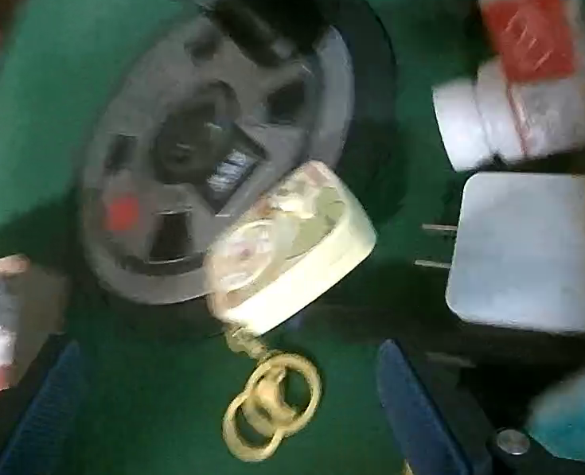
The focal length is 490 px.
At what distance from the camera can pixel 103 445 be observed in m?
0.21

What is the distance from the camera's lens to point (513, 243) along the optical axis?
0.13 m

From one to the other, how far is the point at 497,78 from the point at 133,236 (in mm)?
193

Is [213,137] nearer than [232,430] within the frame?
No

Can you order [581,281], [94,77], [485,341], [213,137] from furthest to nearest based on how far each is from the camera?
[94,77]
[213,137]
[485,341]
[581,281]

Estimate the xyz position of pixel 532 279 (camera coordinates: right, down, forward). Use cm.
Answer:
(6.6, 1.2, 12.3)

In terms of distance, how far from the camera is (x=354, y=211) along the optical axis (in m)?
0.16

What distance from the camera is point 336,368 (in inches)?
6.65

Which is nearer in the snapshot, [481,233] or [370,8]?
[481,233]

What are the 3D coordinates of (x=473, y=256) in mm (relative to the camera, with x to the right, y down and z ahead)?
(52, 6, 134)

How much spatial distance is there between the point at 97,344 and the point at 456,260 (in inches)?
7.36

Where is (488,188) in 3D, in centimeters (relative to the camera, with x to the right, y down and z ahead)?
(5.8, -1.4, 13.7)

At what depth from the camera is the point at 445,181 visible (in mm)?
170

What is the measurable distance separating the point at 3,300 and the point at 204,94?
0.17m

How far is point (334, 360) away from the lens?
6.70 inches

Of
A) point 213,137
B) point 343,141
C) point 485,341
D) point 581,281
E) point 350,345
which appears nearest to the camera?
point 581,281

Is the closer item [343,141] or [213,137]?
[343,141]

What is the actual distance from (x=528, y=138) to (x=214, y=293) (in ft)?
0.39

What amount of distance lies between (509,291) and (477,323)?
1.4cm

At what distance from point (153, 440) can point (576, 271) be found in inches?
7.03

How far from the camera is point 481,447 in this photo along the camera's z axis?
76mm

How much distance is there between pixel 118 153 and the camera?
287mm

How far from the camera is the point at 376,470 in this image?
147 mm
